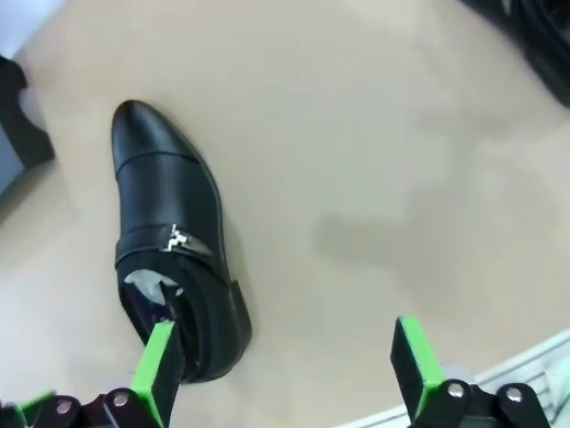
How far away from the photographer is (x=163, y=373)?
0.374 ft

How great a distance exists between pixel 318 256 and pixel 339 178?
72 millimetres

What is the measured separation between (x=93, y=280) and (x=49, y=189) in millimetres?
129

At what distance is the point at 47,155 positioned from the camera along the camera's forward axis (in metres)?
0.414

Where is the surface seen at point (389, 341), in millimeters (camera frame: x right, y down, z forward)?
(97, 118, 347)

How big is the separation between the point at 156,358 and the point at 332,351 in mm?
276

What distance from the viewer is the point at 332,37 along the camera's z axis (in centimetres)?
33.4

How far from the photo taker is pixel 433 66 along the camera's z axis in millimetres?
314

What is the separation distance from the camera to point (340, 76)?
1.103ft

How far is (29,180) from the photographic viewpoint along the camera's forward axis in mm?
446

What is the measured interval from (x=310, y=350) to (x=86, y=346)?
0.956ft

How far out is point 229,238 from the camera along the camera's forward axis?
0.378 meters

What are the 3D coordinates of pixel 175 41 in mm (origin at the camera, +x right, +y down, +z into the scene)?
(-112, -178, 374)

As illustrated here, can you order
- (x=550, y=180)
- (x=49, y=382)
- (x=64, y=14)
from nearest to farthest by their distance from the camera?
1. (x=550, y=180)
2. (x=64, y=14)
3. (x=49, y=382)

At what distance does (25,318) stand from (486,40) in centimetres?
65.5

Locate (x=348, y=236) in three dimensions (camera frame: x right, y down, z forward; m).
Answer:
(0.056, 0.020, 0.349)

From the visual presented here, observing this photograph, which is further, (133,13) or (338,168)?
(133,13)

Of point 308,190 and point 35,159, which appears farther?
point 35,159

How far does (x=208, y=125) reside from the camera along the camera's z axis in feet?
1.223

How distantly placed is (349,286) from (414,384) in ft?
0.816

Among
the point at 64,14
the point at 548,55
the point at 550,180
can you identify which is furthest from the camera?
the point at 64,14

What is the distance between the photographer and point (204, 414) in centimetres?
40.7

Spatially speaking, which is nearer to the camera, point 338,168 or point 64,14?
point 338,168
